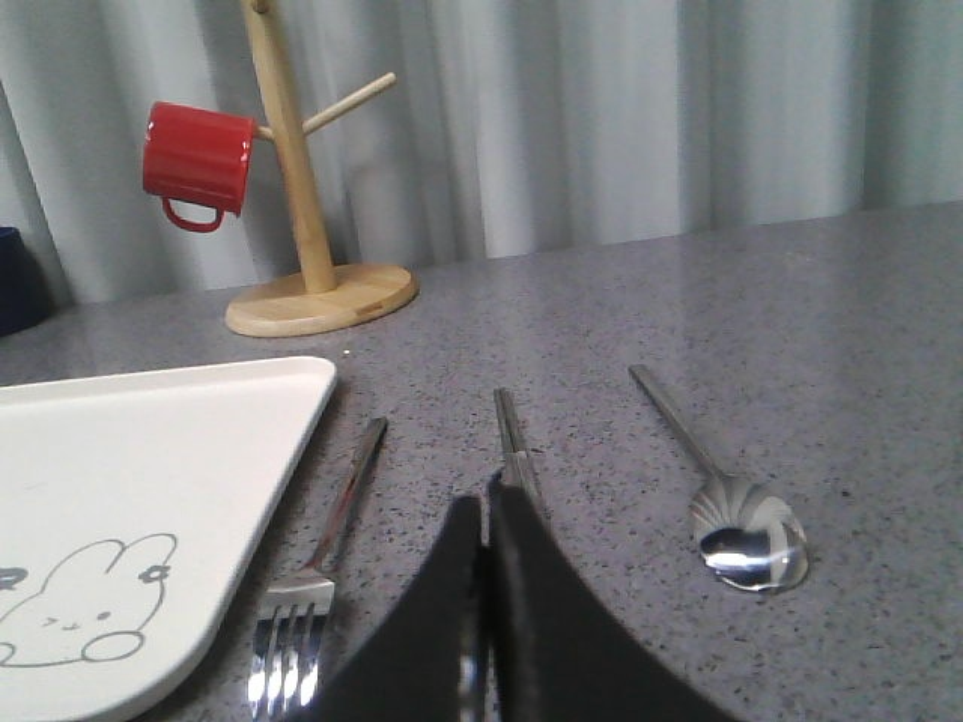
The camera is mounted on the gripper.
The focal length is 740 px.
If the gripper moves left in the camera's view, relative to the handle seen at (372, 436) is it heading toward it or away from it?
Toward it
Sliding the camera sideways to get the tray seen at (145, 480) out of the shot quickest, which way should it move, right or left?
Right
